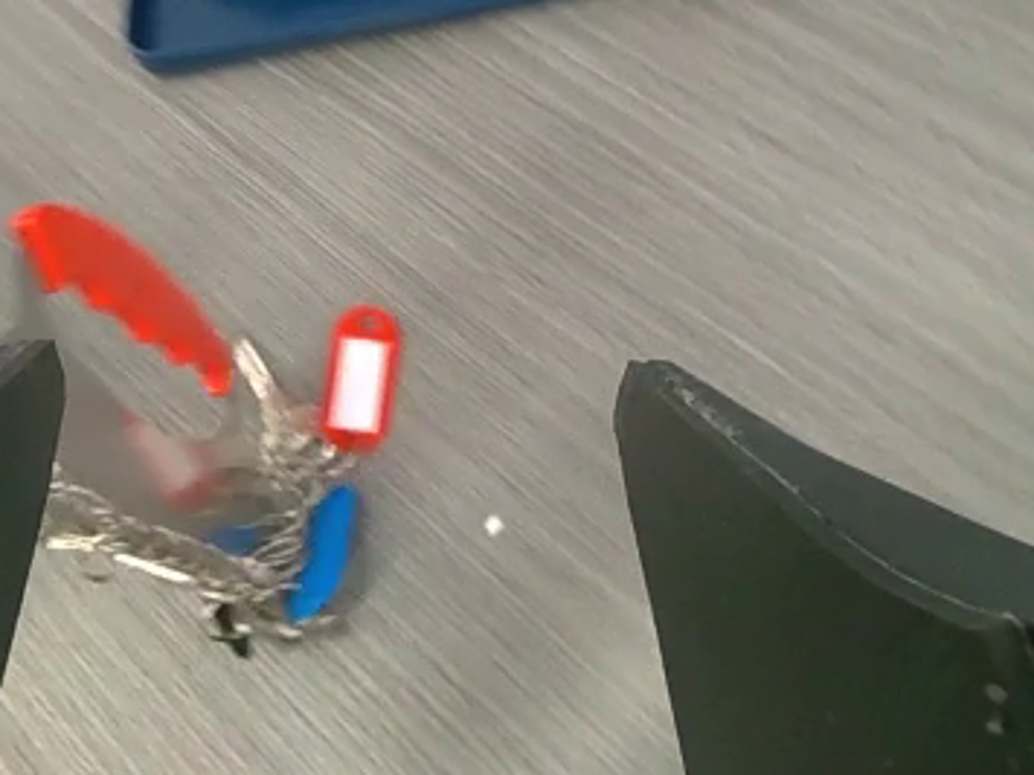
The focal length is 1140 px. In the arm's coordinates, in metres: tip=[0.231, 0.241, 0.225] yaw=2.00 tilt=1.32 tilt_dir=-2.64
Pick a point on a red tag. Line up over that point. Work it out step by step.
Red tag: at (364, 349)
Where the gripper would land: (530, 600)
Error right in the picture ~ -0.049 m
Error up in the picture ~ 0.080 m
Picture right, in the arm's axes = (cos(yaw), sin(yaw)) = (cos(2.00), sin(2.00)) = (-0.416, 0.909)
Picture up, in the arm's axes = (-sin(yaw), cos(yaw)) = (-0.909, -0.416)
Move = error right * picture right + error up * picture up = -0.049 * (-0.416, 0.909) + 0.080 * (-0.909, -0.416) = (-0.052, -0.078) m
Goal = tip + move = (0.231, 0.241) + (-0.052, -0.078) = (0.179, 0.163) m
Distance to move = sqrt((-0.052)**2 + (-0.078)**2) = 0.094 m
Already lined up (within 0.02 m)? 0.094 >= 0.02, so no
